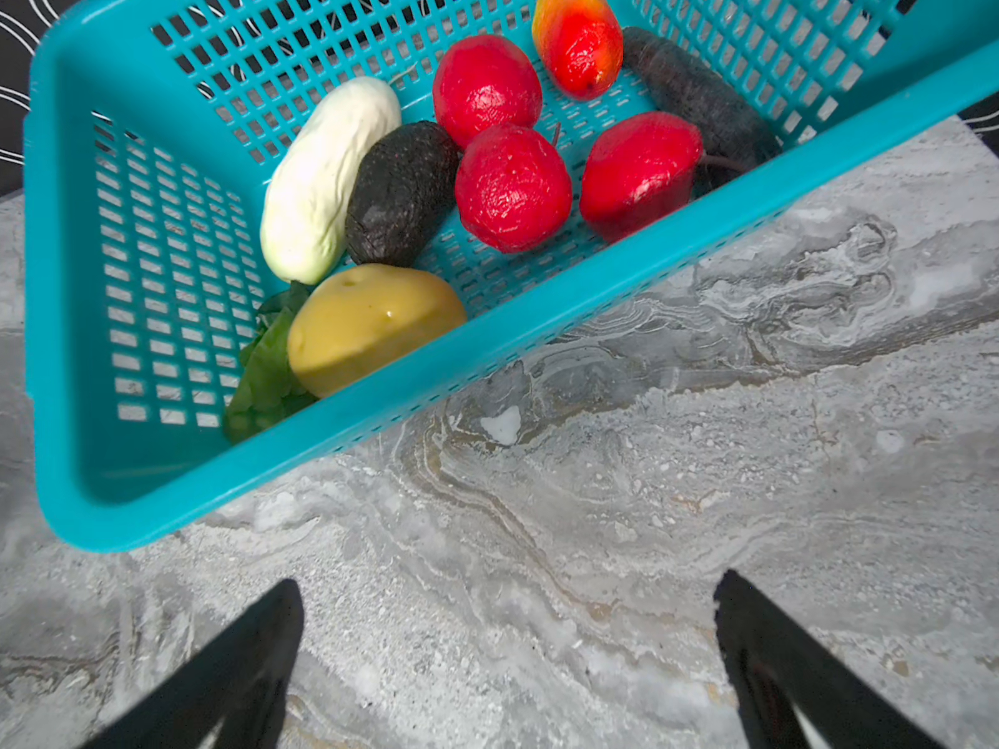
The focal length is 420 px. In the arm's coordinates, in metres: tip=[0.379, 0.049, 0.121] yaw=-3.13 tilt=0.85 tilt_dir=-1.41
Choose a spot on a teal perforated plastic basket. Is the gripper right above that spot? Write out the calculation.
Teal perforated plastic basket: pixel (57, 259)
Going straight down, the gripper lands at: (549, 566)
Offset right in the picture ~ -0.174 m
Offset up in the picture ~ 0.106 m
Picture right, in the arm's axes = (cos(yaw), sin(yaw)) = (cos(-3.13), sin(-3.13)) = (-1.000, -0.012)
Picture up, in the arm's axes = (-sin(yaw), cos(yaw)) = (0.012, -1.000)
Move = offset right * picture right + offset up * picture up = -0.174 * (-1.000, -0.012) + 0.106 * (0.012, -1.000) = (0.175, -0.104) m
Target = tip + move = (0.379, 0.049) + (0.175, -0.104) = (0.554, -0.055) m
Length of the move = sqrt(0.175**2 + (-0.104)**2) = 0.204 m
Lined up (within 0.02 m)? 0.204 >= 0.02, so no
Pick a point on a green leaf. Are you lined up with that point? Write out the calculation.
Green leaf: pixel (268, 370)
Going straight down, the gripper lands at: (549, 566)
Offset right in the picture ~ -0.133 m
Offset up in the picture ~ 0.087 m
Picture right, in the arm's axes = (cos(yaw), sin(yaw)) = (cos(-3.13), sin(-3.13)) = (-1.000, -0.012)
Picture up, in the arm's axes = (-sin(yaw), cos(yaw)) = (0.012, -1.000)
Move = offset right * picture right + offset up * picture up = -0.133 * (-1.000, -0.012) + 0.087 * (0.012, -1.000) = (0.134, -0.085) m
Target = tip + move = (0.379, 0.049) + (0.134, -0.085) = (0.513, -0.036) m
Length of the move = sqrt(0.134**2 + (-0.085)**2) = 0.159 m
Lined up (within 0.02 m)? 0.159 >= 0.02, so no
